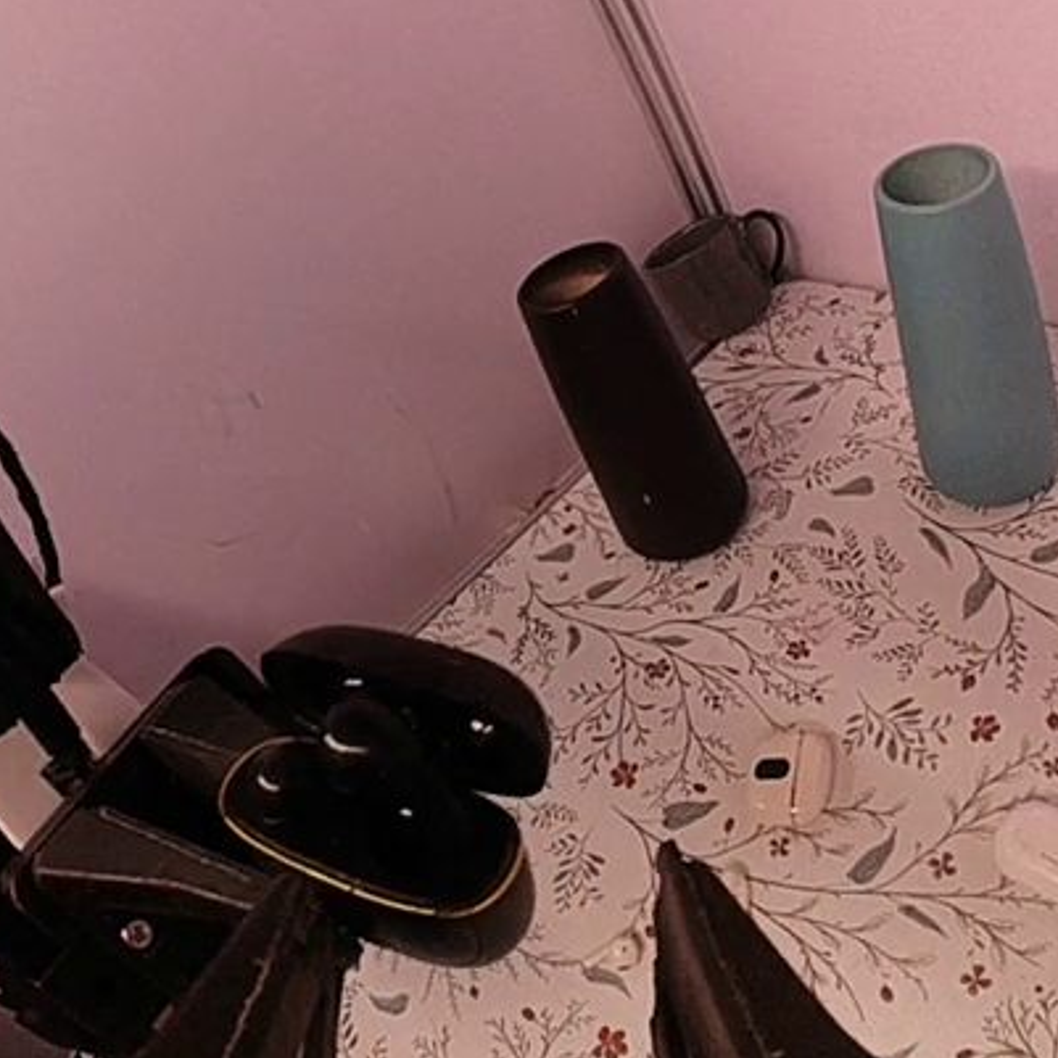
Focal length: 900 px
Q: The black cylinder at (642, 423) less wide than 4 centimeters?
A: No.
Q: Please identify which of the black cylinder at (642, 423) and the teal cup at (964, 294) is nearest the camera.
A: The teal cup.
Q: Taking depth into account, what's the distance between the teal cup at (964, 294) and the black cylinder at (642, 423)?
A: 21.0 centimeters.
